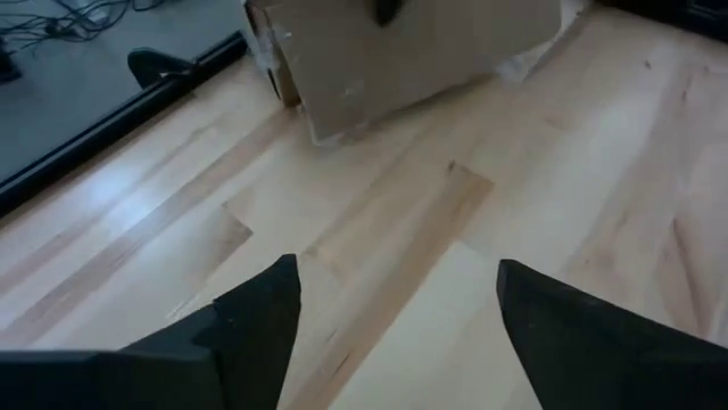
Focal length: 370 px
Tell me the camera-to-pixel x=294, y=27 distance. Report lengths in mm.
About 295 mm
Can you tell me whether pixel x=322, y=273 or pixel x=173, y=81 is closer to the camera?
Pixel x=322, y=273
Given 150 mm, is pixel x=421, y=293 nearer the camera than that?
No
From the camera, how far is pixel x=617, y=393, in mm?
About 62 mm
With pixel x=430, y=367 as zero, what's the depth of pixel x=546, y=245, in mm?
About 45 mm
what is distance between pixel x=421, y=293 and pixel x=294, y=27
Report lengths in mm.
About 233 mm
